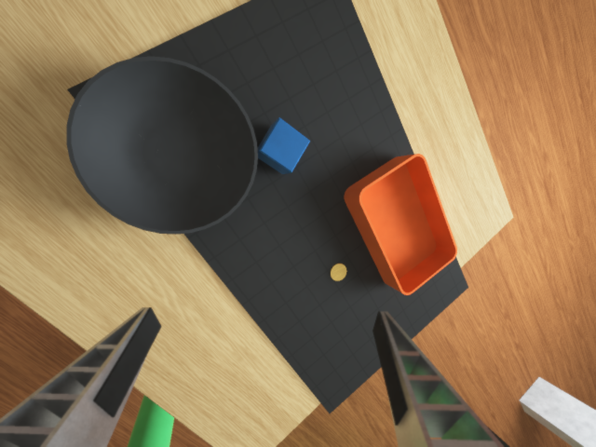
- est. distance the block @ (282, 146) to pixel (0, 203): 246 mm
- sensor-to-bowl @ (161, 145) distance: 237 mm
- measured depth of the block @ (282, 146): 240 mm
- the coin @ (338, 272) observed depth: 323 mm
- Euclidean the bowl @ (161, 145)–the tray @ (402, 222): 303 mm
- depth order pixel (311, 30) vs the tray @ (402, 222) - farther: The tray @ (402, 222)
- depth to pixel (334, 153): 299 mm
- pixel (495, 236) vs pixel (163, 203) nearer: Pixel (163, 203)
